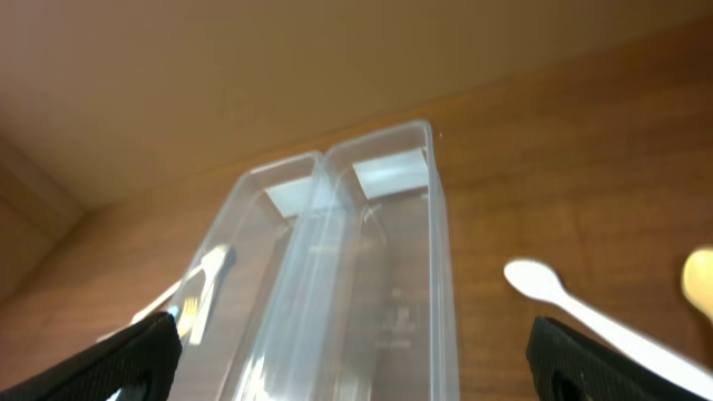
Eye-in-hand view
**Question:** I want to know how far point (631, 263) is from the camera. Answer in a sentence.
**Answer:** The depth of point (631, 263) is 29.6 centimetres.

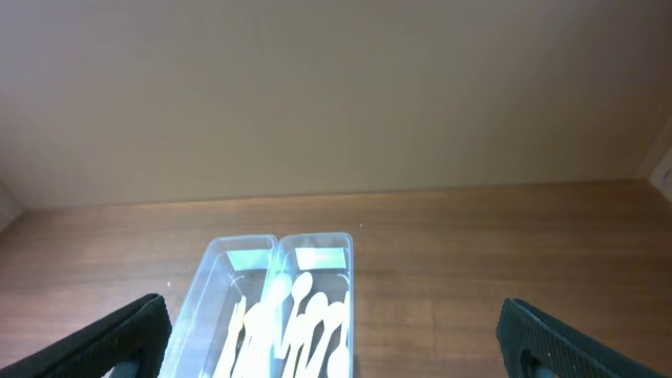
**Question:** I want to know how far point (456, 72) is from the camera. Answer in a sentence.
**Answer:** The depth of point (456, 72) is 59.9 centimetres.

